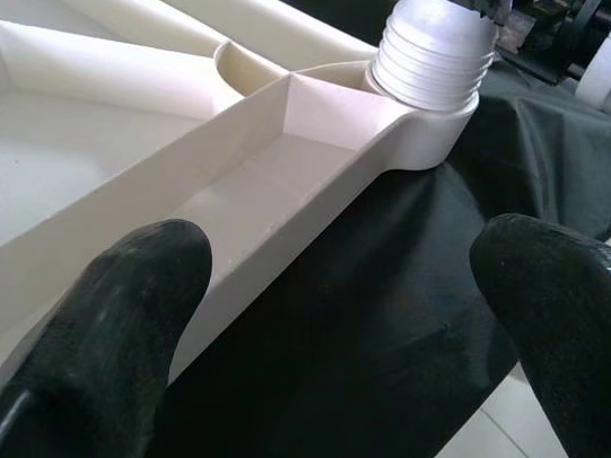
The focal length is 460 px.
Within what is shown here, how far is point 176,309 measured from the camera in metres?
0.081

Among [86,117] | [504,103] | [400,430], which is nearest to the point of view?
[400,430]

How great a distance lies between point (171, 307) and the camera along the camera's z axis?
0.078 metres

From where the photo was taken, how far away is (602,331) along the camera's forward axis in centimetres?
6.7

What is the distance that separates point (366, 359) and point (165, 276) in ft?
0.311

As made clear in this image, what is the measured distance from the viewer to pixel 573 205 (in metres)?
0.227

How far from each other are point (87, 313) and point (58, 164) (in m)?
0.131

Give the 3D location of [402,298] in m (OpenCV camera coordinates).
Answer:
(0.036, 0.026, 0.174)

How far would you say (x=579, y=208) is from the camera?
0.226 meters

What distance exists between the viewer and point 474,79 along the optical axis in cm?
19.6

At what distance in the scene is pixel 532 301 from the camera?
0.266ft

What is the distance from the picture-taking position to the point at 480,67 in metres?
0.190

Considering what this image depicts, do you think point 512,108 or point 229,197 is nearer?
point 229,197

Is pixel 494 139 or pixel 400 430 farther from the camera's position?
pixel 494 139

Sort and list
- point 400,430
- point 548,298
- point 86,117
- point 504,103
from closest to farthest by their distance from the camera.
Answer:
point 548,298 → point 400,430 → point 86,117 → point 504,103

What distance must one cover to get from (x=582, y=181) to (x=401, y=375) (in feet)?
0.530

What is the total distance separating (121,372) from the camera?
6.3 cm

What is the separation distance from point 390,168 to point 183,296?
0.527 ft

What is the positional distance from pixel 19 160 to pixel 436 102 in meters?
0.170

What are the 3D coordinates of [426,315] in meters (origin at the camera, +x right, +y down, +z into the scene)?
(0.044, 0.031, 0.169)

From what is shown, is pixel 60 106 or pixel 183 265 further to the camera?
pixel 60 106

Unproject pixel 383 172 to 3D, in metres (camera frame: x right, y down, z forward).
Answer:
(0.037, -0.027, 0.219)

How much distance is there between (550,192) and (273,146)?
0.463ft
